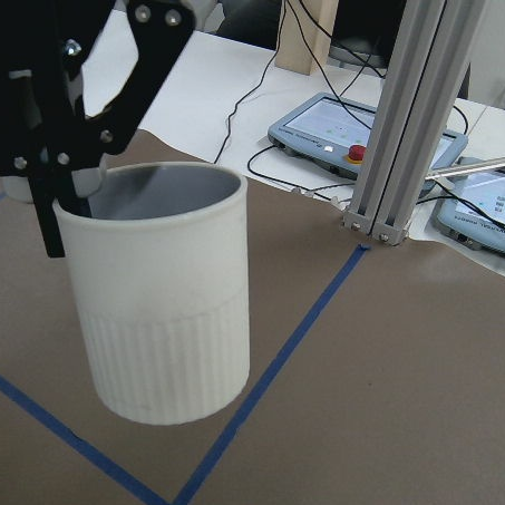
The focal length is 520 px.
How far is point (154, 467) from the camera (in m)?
0.382
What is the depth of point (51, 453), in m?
0.389
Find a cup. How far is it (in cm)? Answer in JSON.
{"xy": [156, 256], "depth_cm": 20.1}
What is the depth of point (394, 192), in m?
0.536
